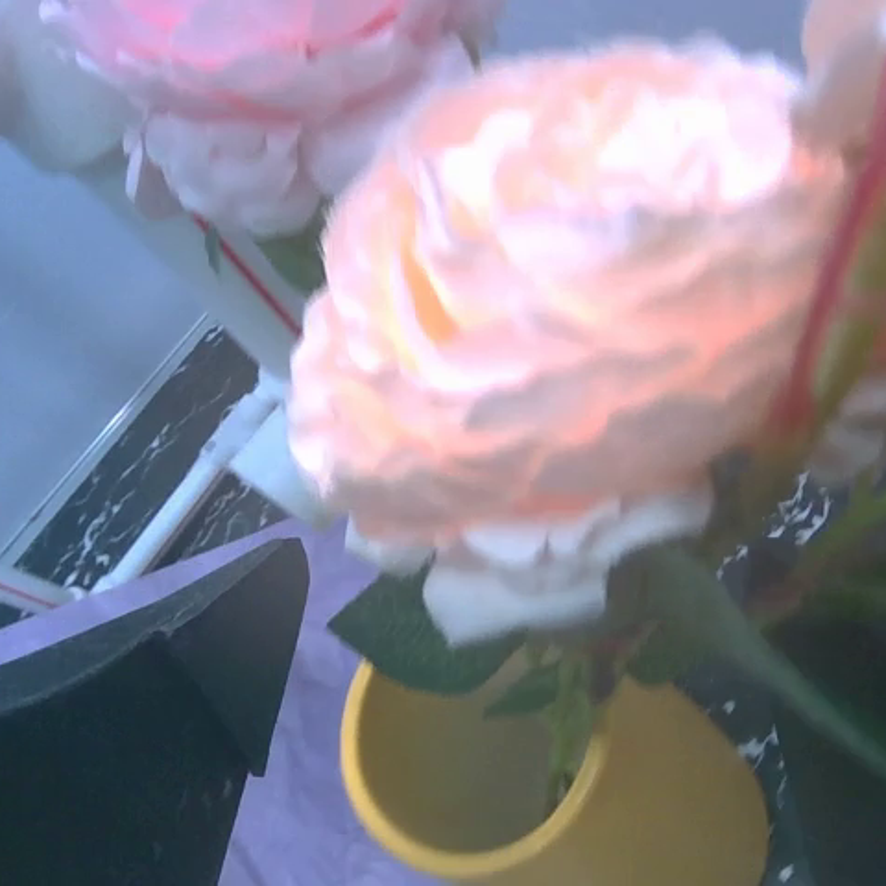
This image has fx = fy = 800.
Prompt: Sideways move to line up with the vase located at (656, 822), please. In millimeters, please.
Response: Right by 46 millimeters

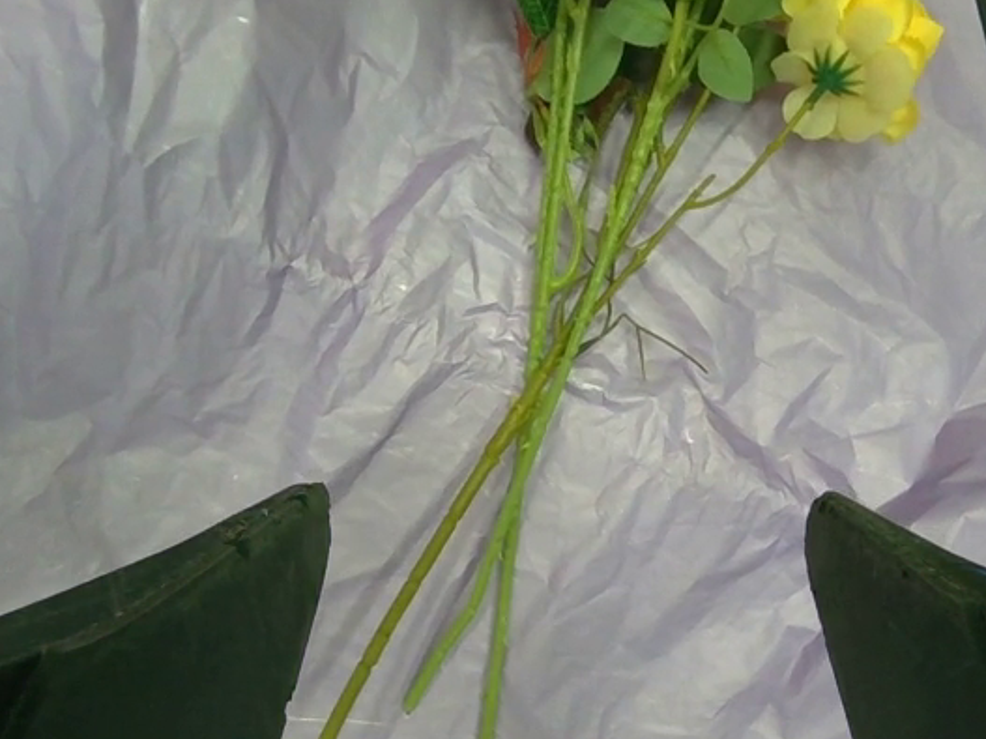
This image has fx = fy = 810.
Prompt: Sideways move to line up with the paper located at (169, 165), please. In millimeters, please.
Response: Left by 128 millimeters

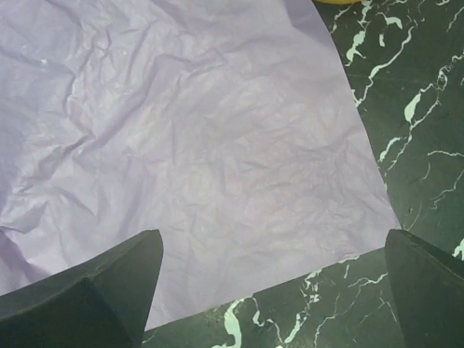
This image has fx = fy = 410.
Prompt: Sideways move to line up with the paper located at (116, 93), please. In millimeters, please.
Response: Left by 124 millimeters

